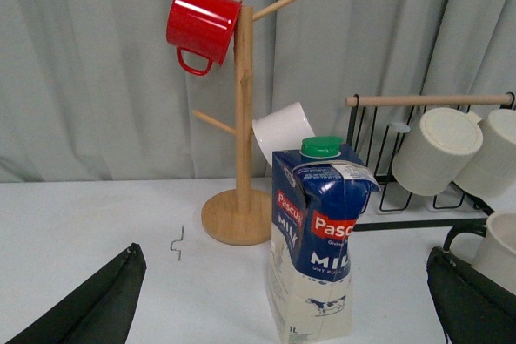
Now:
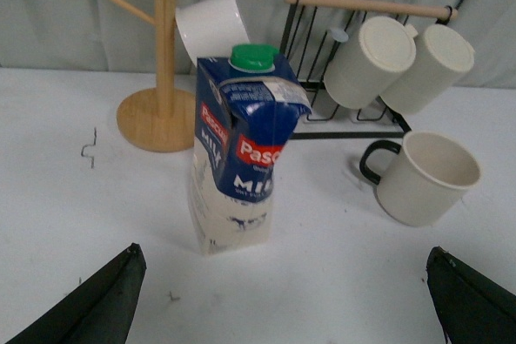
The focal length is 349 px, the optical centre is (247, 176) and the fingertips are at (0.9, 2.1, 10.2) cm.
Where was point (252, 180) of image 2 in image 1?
[328, 256]
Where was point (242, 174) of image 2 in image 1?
[318, 250]
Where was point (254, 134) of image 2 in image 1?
[327, 209]
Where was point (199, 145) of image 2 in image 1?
[276, 230]
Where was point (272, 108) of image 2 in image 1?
[341, 185]
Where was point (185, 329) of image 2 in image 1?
out of view
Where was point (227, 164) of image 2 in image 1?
[303, 241]
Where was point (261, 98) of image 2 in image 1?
[330, 177]
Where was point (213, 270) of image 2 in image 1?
out of view
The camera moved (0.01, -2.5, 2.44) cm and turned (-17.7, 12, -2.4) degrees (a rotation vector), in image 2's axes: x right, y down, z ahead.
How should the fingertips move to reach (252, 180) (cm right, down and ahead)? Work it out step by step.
In image 1: (328, 256)
Lens distortion: small
Without the rotation = (328, 256) rotated by (17.7, -12, 2.4) degrees = (251, 147)
Disparity in y = 147 - 180 = -33 px
Pixels from centre = 147 - 176 = -29 px
Depth = (focal length × move down - pixels from centre × move ahead) / disparity = (349 × (-2.5) - (-29) × 2.44) / (-33) = (-872.5 - (-70.76)) / (-33) = -801.74 / (-33) = 24.3 cm
Right of the camera = (x - centre x) × depth / focal length = (252 - 247) × 24.3 / 349 = 0.3 cm
Down from the camera = (y - centre y) × depth / focal length = (180 - 176) × 24.3 / 349 = 0.3 cm
From the fingertips = (right, down, depth) - fingertips = (0.3, 0.3, 24.3) - (0.9, 2.1, 10.2) = (-0.6, -1.8, 14.1) cm
Would the fingertips close on that exact spot? no
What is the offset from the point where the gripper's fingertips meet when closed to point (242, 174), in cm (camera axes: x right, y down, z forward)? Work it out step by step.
In image 1: (318, 250)
Lens distortion: small
Without the rotation = (318, 250) rotated by (17.7, -12, 2.4) degrees = (242, 142)
Disparity in y = 142 - 174 = -32 px
Pixels from centre = 142 - 176 = -34 px
Depth = (focal length × move down - pixels from centre × move ahead) / disparity = (349 × (-2.5) - (-34) × 2.44) / (-32) = (-872.5 - (-82.96)) / (-32) = -789.54 / (-32) = 24.7 cm
Right of the camera = (x - centre x) × depth / focal length = (242 - 247) × 24.7 / 349 = -0.4 cm
Down from the camera = (y - centre y) × depth / focal length = (174 - 176) × 24.7 / 349 = -0.1 cm
From the fingertips = (right, down, depth) - fingertips = (-0.4, -0.1, 24.7) - (0.9, 2.1, 10.2) = (-1.3, -2.2, 14.5) cm
Would the fingertips close on that exact spot? no
